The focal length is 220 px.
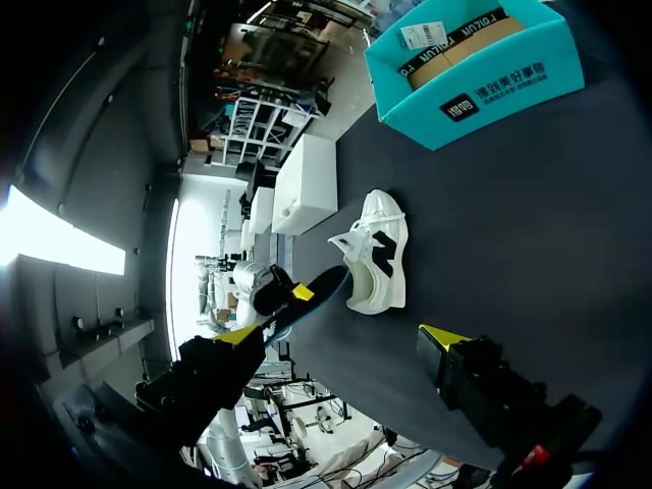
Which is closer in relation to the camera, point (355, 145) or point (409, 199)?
point (409, 199)

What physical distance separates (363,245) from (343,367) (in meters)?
0.446

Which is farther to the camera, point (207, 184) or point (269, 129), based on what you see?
point (207, 184)

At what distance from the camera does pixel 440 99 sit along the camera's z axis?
0.246 m

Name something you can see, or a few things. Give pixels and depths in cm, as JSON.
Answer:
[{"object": "shoe", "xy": [376, 260], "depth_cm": 43.0}]

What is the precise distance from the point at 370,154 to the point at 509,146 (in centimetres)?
41.5

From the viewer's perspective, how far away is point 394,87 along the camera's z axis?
0.374m

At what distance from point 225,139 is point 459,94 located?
4.525m

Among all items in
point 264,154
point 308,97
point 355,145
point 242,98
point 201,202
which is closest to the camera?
point 355,145

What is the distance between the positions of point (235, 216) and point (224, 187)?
2.710ft

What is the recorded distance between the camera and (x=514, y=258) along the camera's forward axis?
0.830 feet

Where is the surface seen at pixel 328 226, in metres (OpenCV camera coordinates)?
(-0.048, -0.089, 0.790)

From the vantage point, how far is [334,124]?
258.9 centimetres

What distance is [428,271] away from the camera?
0.405 metres

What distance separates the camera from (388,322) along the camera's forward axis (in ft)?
1.606

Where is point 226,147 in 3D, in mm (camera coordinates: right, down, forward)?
(-2443, -2205, 3699)

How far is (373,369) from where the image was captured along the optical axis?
0.514 meters

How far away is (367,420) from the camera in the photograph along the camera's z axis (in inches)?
60.31
